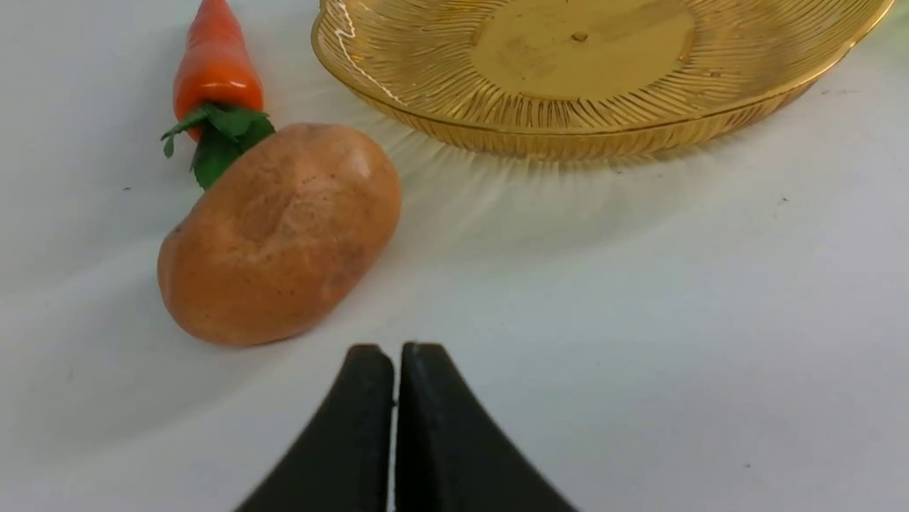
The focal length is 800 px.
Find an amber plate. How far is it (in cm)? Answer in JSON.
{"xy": [579, 15], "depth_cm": 40.6}
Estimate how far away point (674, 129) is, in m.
0.287
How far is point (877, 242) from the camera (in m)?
0.269
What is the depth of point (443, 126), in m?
0.308
